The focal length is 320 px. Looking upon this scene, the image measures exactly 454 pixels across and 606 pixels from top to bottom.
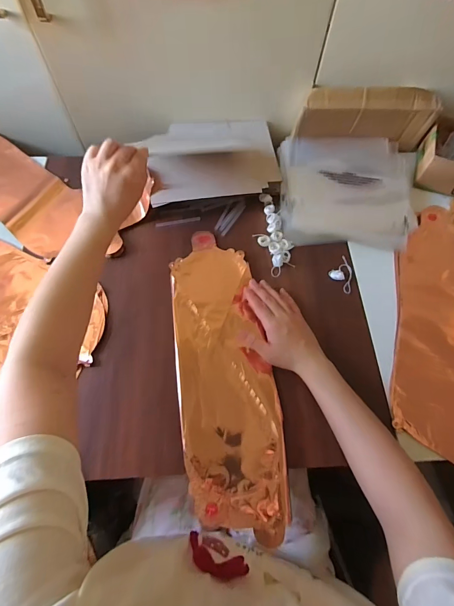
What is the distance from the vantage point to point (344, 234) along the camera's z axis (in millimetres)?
578

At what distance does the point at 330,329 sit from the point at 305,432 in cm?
15.8

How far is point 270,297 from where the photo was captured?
481 mm

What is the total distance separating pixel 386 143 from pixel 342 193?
0.160 metres

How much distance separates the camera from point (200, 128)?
2.107 feet

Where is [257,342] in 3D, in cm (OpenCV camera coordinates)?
(4.2, 5.5, 44.8)

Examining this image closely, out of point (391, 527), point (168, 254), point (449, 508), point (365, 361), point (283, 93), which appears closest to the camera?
point (391, 527)

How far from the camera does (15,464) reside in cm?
24.3

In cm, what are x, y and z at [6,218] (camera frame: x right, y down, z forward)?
(-38.8, -15.0, 56.9)

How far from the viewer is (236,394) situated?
45.4cm

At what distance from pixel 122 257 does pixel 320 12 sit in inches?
20.03

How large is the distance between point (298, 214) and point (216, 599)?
0.524 meters

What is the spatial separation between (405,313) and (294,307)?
0.650ft

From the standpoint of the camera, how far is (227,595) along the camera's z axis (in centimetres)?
26.9

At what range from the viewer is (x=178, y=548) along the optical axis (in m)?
0.291

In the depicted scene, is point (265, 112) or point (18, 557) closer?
point (18, 557)

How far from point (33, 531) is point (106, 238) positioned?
315 mm

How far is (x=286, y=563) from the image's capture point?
0.343 meters

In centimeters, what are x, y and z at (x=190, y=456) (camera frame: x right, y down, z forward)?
(-4.8, 20.0, 42.1)

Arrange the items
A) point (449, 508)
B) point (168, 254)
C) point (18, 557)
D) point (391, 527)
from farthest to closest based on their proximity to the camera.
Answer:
point (449, 508), point (168, 254), point (391, 527), point (18, 557)

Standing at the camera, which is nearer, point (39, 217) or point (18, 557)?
point (18, 557)

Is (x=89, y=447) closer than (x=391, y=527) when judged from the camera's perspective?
No

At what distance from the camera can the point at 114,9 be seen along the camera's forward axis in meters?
0.508
